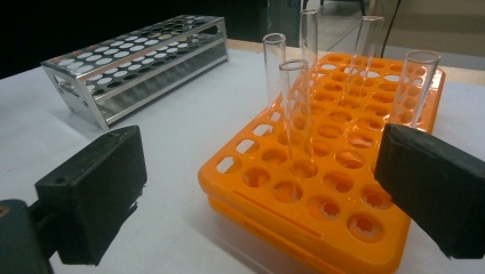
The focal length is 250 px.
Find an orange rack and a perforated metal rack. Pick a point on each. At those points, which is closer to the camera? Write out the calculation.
Orange rack: pixel (327, 216), depth: about 13.8 cm
Perforated metal rack: pixel (108, 77), depth: about 31.1 cm
Depths: 13.8 < 31.1
Closer to the camera: orange rack
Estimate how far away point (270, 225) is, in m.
0.143
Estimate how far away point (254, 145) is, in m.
0.187
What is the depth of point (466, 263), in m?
0.157
